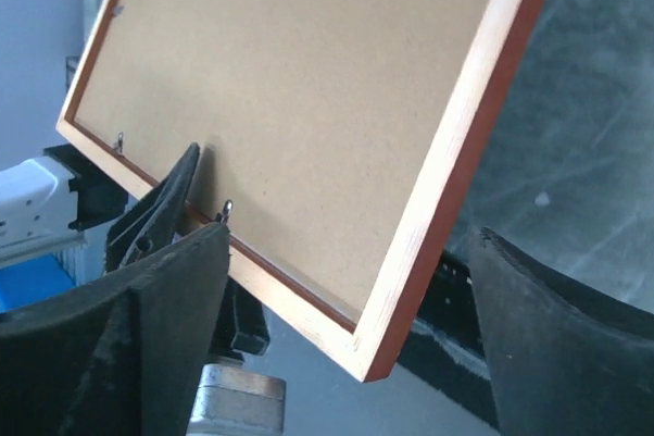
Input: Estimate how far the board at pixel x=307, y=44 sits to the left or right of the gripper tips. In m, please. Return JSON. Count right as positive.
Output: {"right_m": -0.028}
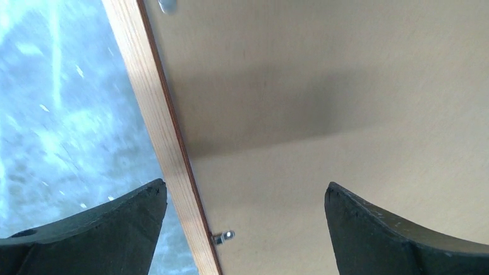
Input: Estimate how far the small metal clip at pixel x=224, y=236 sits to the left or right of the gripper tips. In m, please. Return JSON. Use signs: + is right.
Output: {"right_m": -0.020}
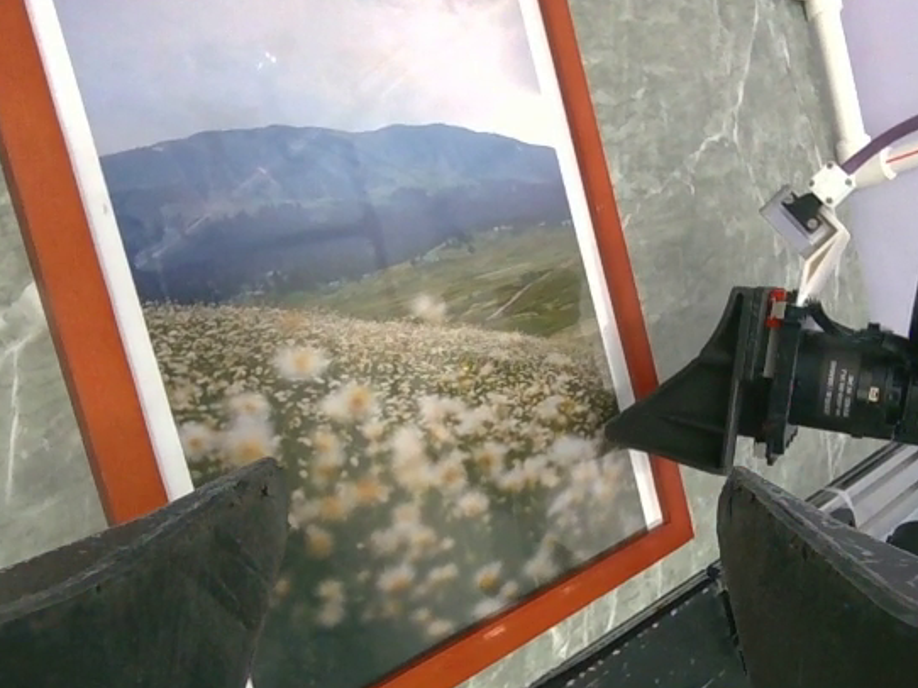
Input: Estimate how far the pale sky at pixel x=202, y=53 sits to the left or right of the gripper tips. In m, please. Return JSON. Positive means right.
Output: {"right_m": -0.152}
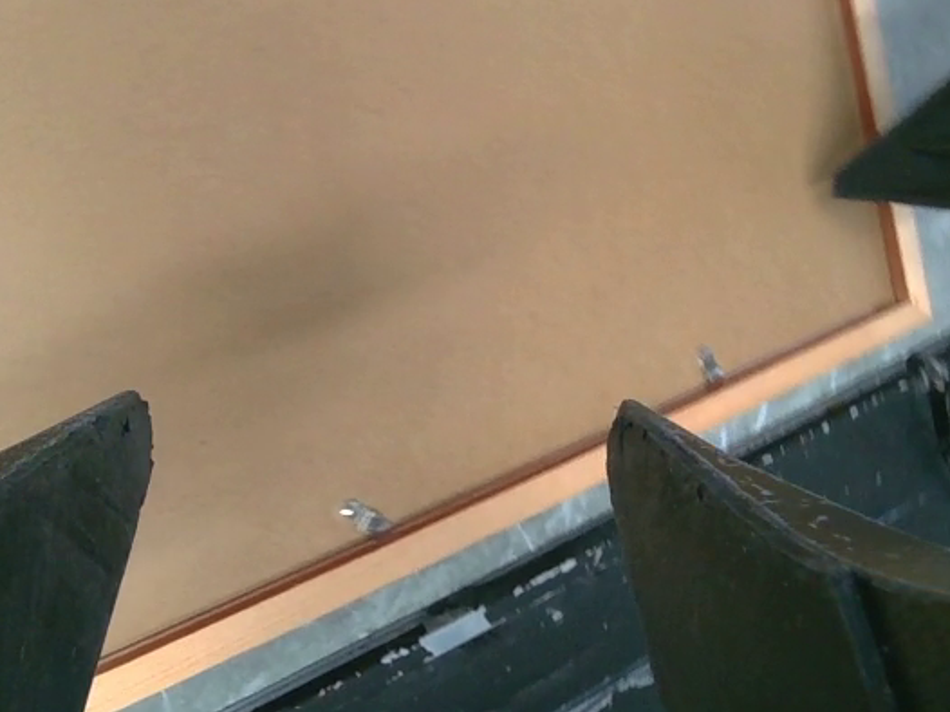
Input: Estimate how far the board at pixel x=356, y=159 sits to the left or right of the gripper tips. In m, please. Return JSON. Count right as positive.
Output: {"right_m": -0.015}
